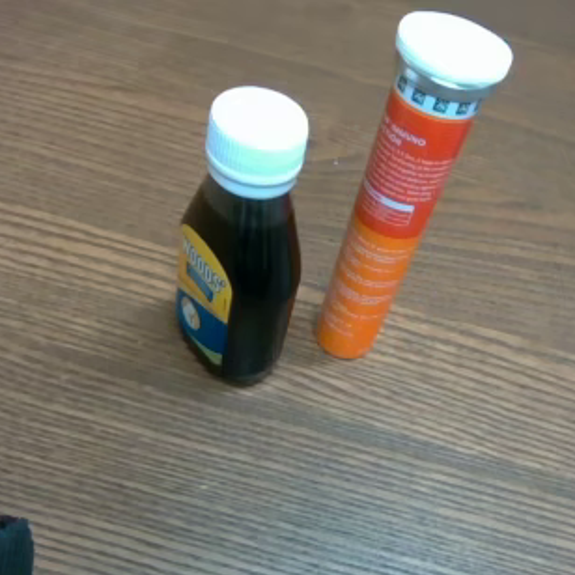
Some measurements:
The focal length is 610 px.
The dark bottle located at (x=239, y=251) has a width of 40 millimetres.
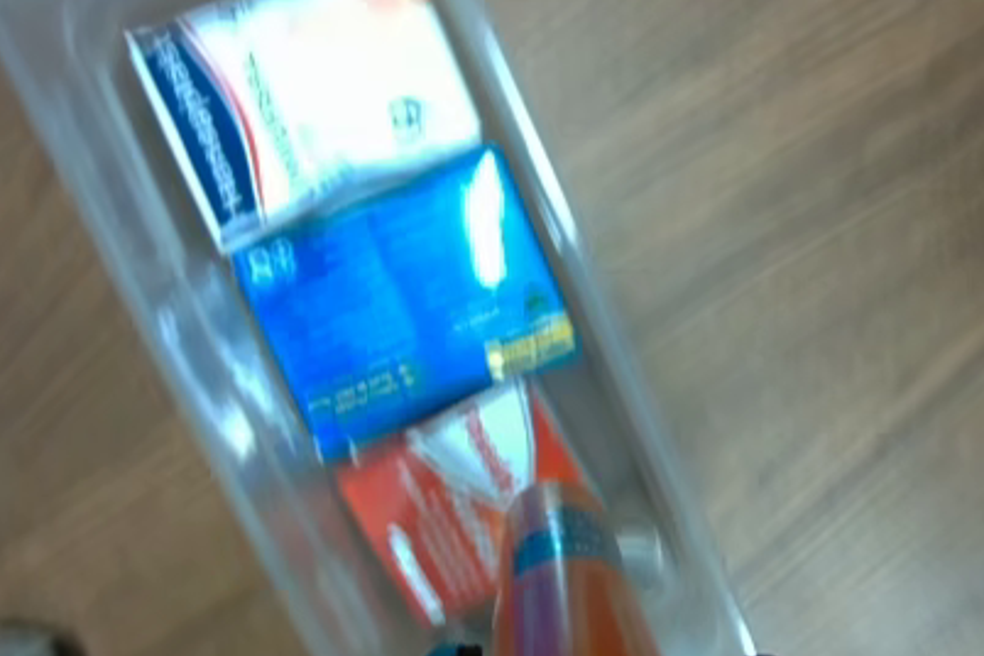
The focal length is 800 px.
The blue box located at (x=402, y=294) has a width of 110 millimetres.
